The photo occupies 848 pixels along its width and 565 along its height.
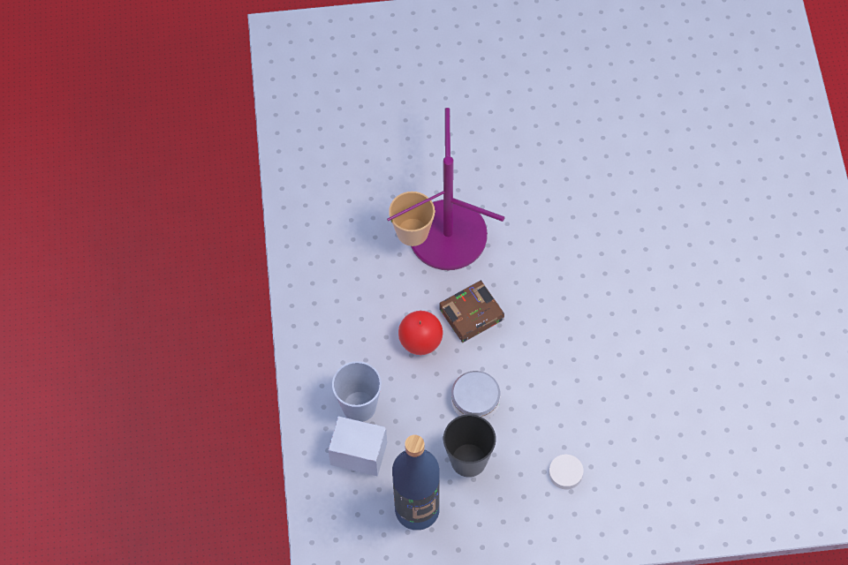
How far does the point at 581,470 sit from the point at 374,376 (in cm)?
38.7

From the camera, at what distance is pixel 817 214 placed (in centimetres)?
324.7

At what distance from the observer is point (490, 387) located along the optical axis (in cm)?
306.0

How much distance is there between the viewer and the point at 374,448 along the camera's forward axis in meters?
2.972

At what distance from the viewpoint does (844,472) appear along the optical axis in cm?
302.0

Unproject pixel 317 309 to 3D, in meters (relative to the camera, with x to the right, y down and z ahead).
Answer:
(-0.191, 0.048, 3.170)

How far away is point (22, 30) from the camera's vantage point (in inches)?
180.43

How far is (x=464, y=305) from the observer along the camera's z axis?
123.57 inches

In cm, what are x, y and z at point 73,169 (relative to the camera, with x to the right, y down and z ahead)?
(-87.1, -28.2, 439.4)

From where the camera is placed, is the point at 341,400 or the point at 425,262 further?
the point at 425,262

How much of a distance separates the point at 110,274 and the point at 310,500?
56.20 inches

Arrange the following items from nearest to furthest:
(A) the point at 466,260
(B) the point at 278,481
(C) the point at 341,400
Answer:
(C) the point at 341,400, (A) the point at 466,260, (B) the point at 278,481

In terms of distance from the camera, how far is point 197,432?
13.369 feet

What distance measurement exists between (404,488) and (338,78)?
3.055 ft

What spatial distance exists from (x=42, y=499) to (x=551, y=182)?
58.30 inches

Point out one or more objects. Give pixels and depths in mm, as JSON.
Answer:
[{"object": "box", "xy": [358, 446], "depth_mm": 2973}]

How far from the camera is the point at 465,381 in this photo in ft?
10.056

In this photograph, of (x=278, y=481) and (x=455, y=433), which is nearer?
(x=455, y=433)
